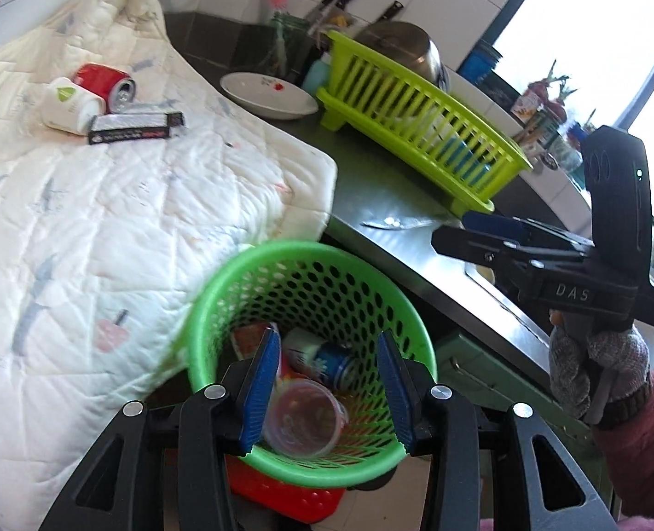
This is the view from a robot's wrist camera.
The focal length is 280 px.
The distance from the camera to the point at <322, 139> is 46 cm.
Along the camera's viewing axis, the point at <447, 86> is 51 cm out.
The camera is separated from the point at <230, 120> by 36 cm.
